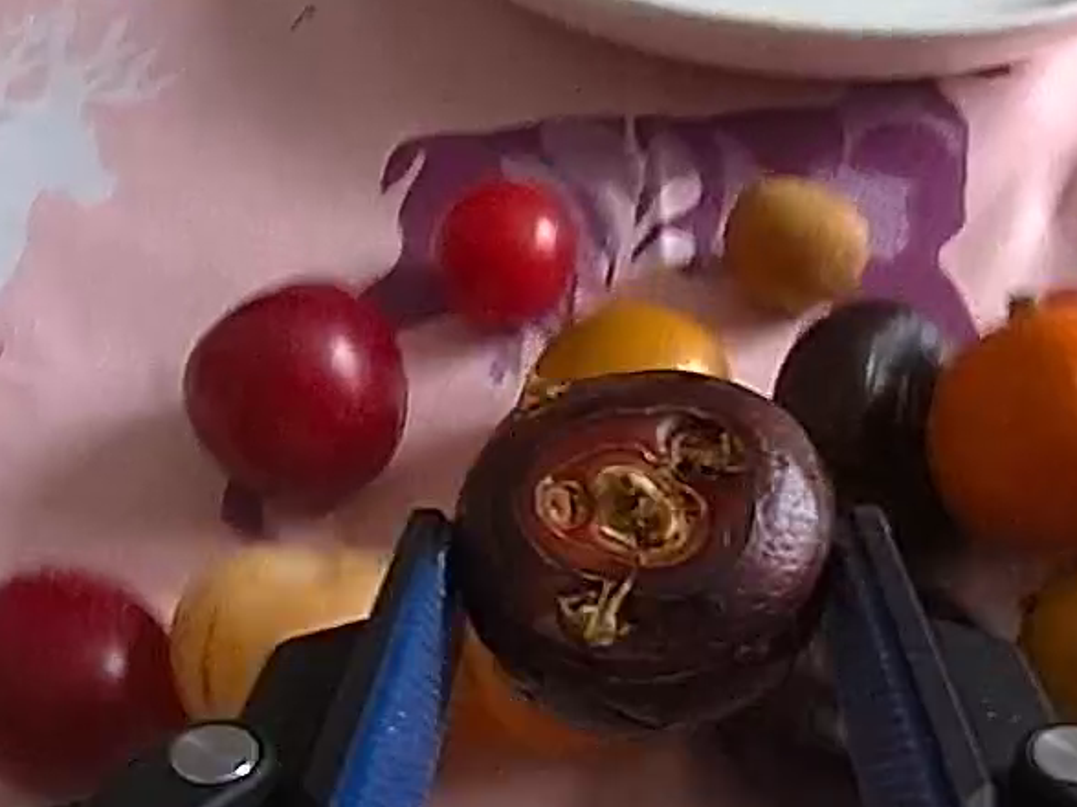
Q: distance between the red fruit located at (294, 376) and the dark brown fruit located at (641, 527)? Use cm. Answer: 8.8 cm.
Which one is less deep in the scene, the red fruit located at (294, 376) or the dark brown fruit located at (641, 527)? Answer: The dark brown fruit.
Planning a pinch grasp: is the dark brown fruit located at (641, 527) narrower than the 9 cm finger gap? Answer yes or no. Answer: Yes.
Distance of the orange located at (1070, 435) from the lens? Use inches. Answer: 5.9 in.
